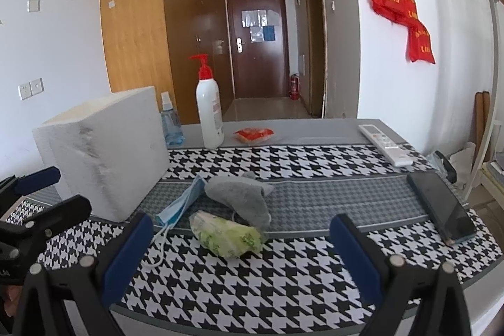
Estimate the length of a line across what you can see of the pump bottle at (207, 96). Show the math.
Real span ≈ 20.3 cm
Opposite edges: (203, 53), (213, 149)
Span in pixels = √((213 − 203)² + (149 − 53)²) = 97 px
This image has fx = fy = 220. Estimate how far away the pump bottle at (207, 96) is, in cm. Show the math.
Depth = focal length × real span / span in pixels = 220 × 20.3 / 97 = 46.0 cm
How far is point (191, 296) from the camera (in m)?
0.177
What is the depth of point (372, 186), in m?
0.300
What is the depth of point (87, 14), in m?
1.043
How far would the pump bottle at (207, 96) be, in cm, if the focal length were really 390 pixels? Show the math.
Depth = focal length × real span / span in pixels = 390 × 20.3 / 97 = 81.6 cm
